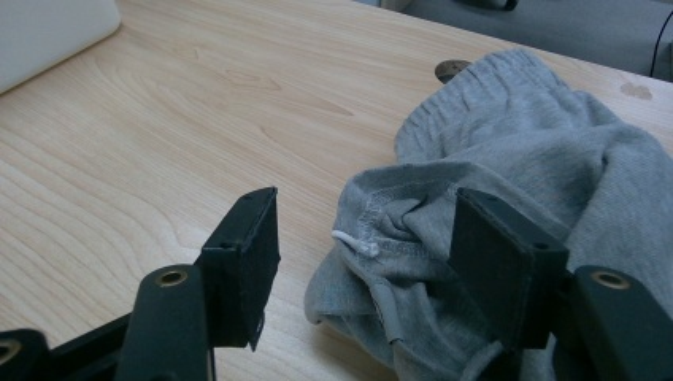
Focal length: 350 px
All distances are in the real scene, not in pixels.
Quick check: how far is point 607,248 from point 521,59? Point 607,248 and point 521,59 sit about 14.4 centimeters from each other.
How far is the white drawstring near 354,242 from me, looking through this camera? Relative to the camera, the white drawstring near 354,242 sits at a depth of 14.1 centimeters.
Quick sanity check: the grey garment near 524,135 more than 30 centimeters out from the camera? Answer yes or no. No.
